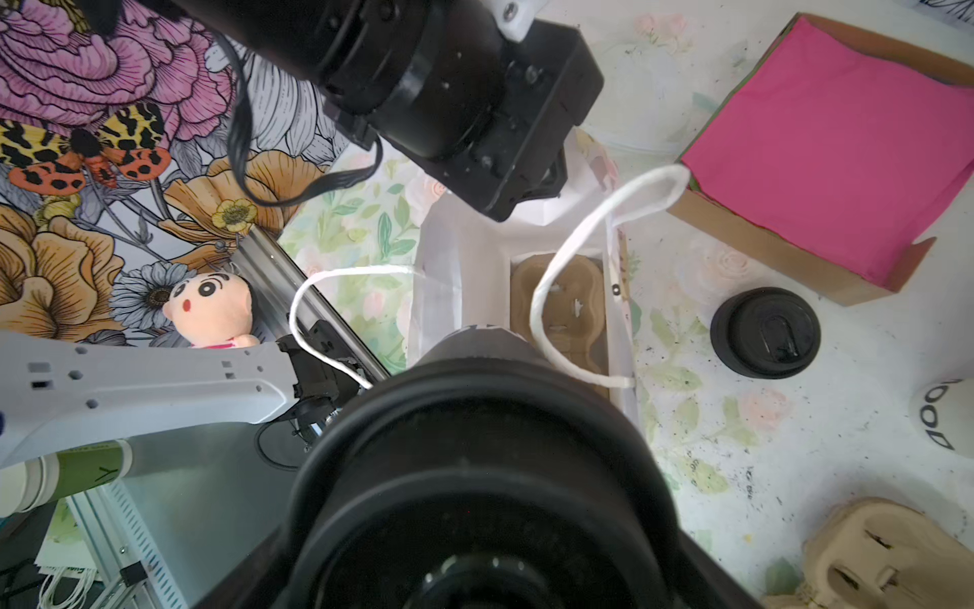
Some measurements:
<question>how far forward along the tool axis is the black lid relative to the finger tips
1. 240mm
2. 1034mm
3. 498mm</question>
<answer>1</answer>
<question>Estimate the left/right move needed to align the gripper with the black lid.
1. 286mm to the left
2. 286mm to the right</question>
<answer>2</answer>
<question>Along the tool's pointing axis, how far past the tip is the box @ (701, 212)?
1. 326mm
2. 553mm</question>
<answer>1</answer>
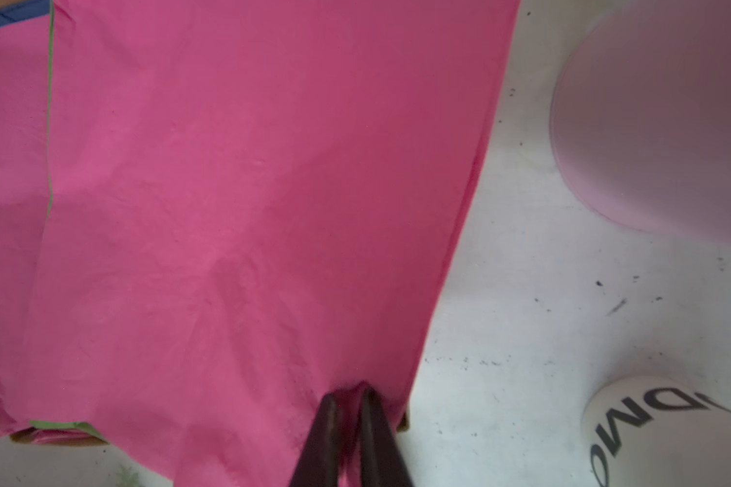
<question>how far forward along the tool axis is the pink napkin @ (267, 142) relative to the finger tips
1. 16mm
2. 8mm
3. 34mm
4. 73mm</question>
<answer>4</answer>
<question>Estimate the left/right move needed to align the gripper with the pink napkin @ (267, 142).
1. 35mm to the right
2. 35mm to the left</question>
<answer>2</answer>
